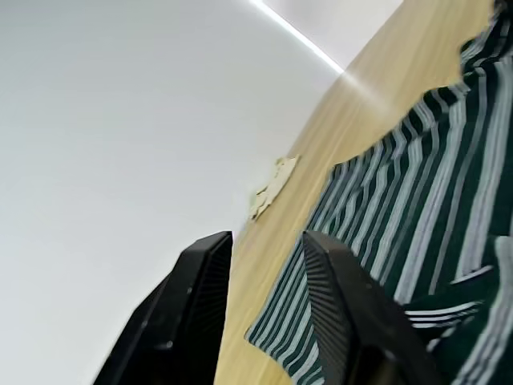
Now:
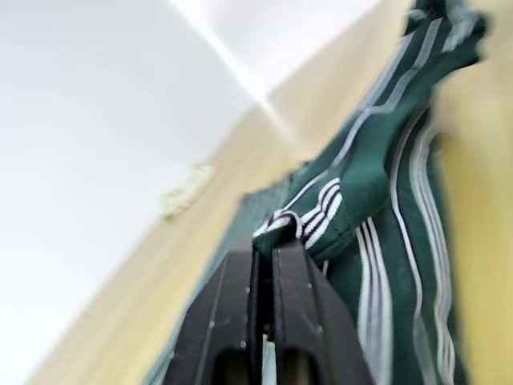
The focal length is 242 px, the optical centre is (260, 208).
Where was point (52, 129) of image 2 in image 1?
[152, 154]
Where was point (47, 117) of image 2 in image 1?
[146, 145]
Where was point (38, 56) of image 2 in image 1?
[131, 92]
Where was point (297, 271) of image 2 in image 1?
on the gripper
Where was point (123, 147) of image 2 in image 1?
[209, 159]
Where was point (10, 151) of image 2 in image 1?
[123, 179]
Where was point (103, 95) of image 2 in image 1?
[187, 114]
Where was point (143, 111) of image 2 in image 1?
[222, 120]
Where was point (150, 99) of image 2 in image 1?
[226, 107]
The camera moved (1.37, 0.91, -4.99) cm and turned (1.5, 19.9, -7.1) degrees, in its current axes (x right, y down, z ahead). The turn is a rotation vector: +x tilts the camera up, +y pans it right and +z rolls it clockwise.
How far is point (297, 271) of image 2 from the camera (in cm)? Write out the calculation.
Same point in image 1: it moves with the camera, so can't triangulate
Depth ≈ 6.7 cm
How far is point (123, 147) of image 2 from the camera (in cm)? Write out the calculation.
Same point in image 1: (209, 159)
Lens distortion: small
With the camera's turn undone = (209, 159) rotated by (-1.5, -19.9, 7.1) degrees = (118, 147)
Parallax in x = 118 - 123 = -5 px, too small to triangulate
Depth ≈ 67.4 cm
